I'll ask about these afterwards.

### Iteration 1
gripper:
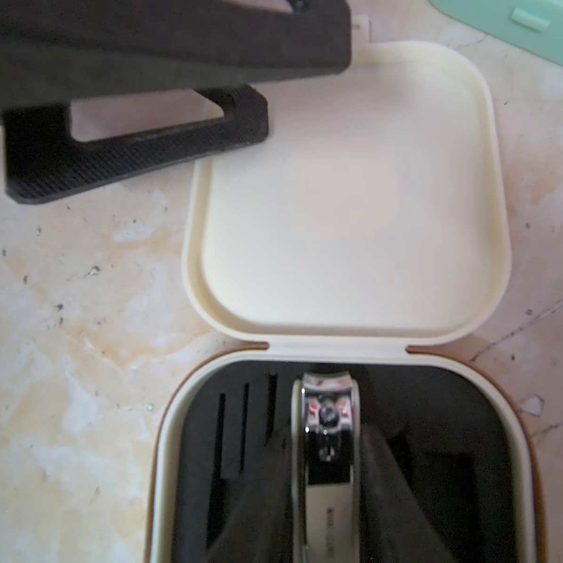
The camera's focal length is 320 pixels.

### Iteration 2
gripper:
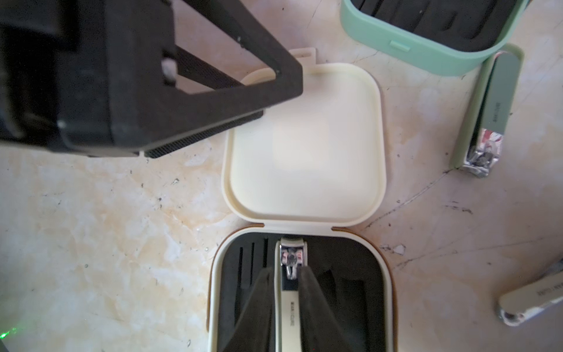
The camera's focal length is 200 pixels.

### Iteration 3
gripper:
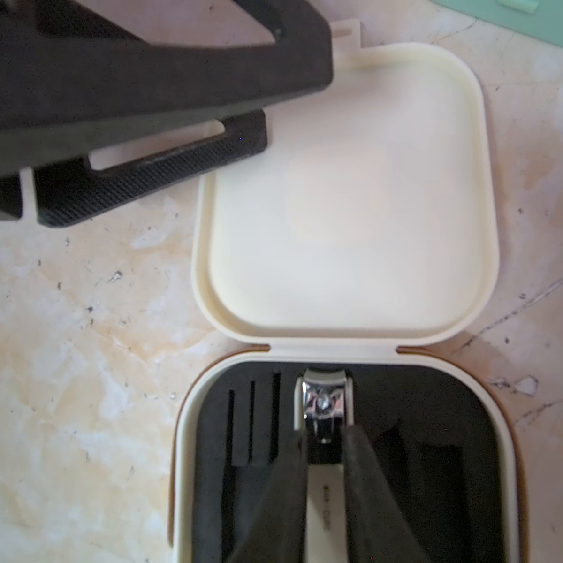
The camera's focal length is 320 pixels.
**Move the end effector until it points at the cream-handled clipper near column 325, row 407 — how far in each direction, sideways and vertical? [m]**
0.002 meters right, then 0.008 meters up

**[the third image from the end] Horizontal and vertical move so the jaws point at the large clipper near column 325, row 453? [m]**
0.002 meters right, then 0.005 meters up

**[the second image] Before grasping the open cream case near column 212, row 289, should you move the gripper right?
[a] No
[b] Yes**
[a]

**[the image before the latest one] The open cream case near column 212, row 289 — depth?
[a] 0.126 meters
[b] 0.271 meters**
[a]

